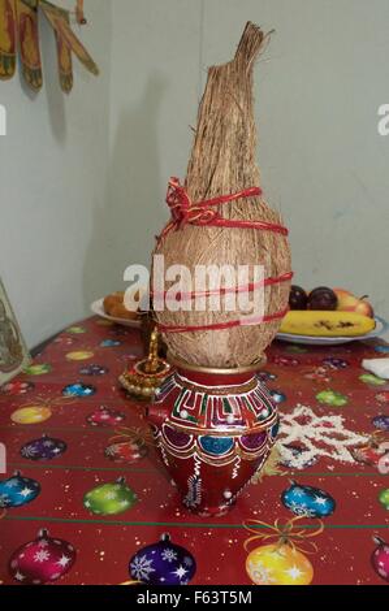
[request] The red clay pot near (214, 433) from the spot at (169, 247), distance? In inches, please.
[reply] 5.9 in.
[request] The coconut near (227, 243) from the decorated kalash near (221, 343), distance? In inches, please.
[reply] 3.1 in.
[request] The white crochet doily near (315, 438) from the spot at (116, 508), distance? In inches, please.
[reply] 8.7 in.
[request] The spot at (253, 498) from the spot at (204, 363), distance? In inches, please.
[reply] 5.0 in.
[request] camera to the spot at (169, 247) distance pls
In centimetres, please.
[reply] 57.2 cm.
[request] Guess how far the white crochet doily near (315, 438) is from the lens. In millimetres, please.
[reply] 709 mm.
